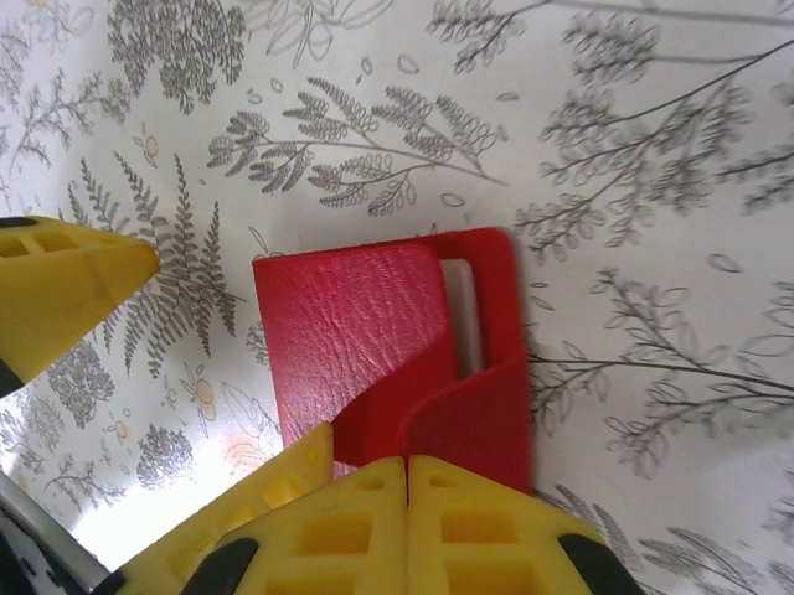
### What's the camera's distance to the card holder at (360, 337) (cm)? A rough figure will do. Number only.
13

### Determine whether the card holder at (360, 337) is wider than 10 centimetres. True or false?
false

